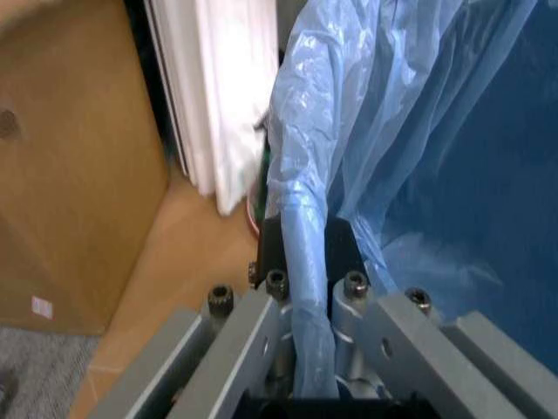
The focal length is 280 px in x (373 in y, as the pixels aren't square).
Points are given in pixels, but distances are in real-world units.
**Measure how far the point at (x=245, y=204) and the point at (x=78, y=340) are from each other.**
38.3 cm.

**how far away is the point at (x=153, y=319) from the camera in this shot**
53.3 cm.

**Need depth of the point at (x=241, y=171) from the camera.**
64.3 cm.

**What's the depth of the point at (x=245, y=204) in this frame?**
68.0 cm.

